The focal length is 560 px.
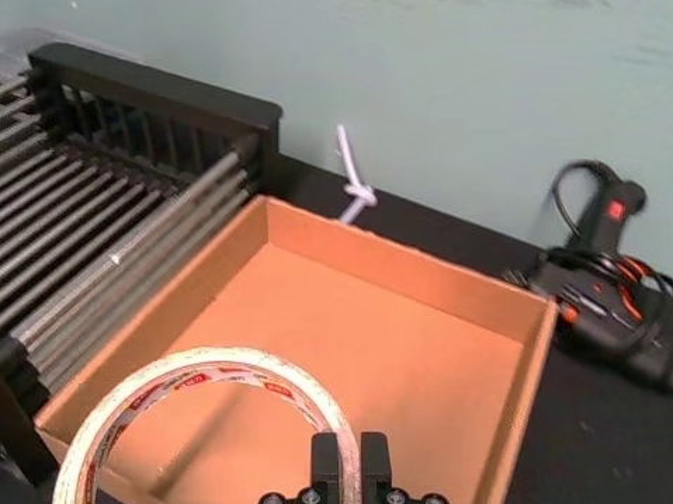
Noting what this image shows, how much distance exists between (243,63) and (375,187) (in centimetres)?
14.9

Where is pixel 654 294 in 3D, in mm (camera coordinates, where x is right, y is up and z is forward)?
(217, -29, 378)

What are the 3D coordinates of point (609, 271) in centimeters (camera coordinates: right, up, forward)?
(15.9, -1.2, 32.2)

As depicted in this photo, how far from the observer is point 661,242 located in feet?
1.227

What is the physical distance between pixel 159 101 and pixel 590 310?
307 mm

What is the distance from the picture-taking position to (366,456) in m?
0.163

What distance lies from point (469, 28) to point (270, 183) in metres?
0.162

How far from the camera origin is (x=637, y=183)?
359 mm

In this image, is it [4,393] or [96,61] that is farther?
[96,61]

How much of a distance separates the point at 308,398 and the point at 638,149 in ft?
0.921

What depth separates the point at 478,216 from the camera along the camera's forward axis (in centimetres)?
43.2

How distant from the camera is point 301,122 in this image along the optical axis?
1.530 feet

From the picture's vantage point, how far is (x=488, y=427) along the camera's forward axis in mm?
296

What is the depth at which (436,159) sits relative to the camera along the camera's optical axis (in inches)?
16.56

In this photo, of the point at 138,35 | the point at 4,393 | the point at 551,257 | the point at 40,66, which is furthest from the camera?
the point at 138,35

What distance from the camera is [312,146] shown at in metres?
0.475

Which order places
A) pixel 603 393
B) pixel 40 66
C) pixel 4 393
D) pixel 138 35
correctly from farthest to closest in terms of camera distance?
pixel 138 35, pixel 40 66, pixel 603 393, pixel 4 393

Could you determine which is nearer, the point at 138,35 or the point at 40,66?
the point at 40,66

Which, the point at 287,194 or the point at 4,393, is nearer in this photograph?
the point at 4,393

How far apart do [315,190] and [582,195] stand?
0.647ft

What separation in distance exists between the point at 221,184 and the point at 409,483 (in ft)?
0.661

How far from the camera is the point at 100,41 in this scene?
533 mm

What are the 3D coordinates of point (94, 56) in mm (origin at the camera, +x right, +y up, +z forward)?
(-182, 146, 418)
